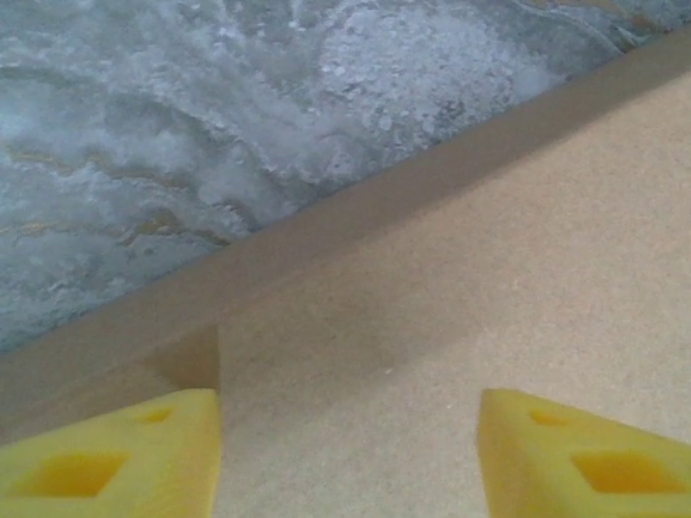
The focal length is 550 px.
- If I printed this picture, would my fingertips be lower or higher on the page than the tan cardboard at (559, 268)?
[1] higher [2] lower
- 2
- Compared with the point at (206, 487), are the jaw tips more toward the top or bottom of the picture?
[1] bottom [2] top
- 2
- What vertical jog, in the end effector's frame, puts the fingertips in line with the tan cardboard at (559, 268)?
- Up 10 mm
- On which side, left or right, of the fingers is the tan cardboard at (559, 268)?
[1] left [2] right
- 2
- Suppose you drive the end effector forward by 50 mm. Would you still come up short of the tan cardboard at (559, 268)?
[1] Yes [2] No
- 2
